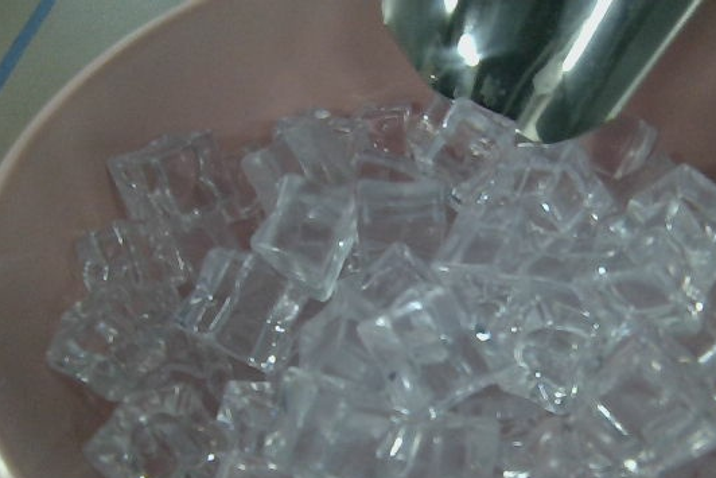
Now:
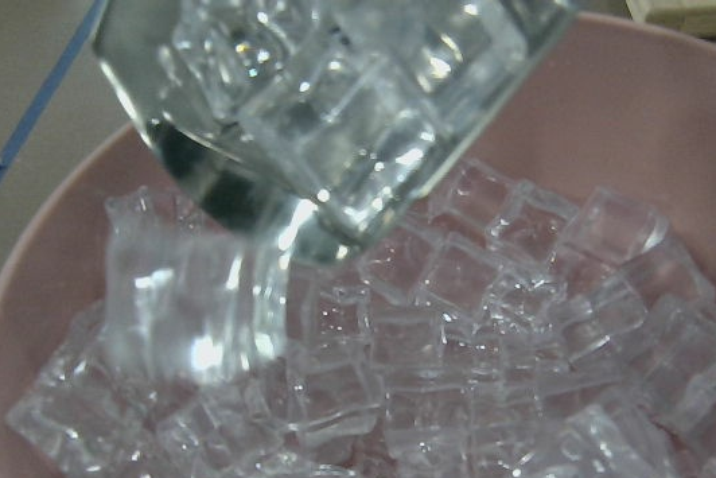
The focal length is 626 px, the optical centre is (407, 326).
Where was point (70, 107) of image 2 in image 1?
[41, 61]
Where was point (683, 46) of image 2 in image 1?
out of view
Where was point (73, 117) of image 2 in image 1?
[44, 72]
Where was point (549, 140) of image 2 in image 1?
hidden
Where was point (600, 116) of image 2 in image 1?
hidden
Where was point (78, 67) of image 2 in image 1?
[49, 24]
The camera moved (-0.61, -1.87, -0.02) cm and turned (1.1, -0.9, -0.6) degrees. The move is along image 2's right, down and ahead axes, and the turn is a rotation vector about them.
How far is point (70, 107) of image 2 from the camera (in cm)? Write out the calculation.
Same point in image 1: (41, 61)
Lens distortion: small
Without the rotation = (41, 61) rotated by (-1.1, 0.9, 0.6) degrees = (60, 74)
Parallax in y = 74 - 107 = -33 px
Pixels from centre = 74 - 326 = -252 px
Depth = (focal length · move down - pixels from centre · move ahead) / parallax = (626 · (-1.87) - (-252) · (-0.02)) / (-33) = (-1170.62 - 5.04) / (-33) = -1175.66 / (-33) = 35.6 cm
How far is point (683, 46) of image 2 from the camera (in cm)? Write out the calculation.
Same point in image 1: out of view, so can't triangulate
Estimated depth ≈ 17.9 cm
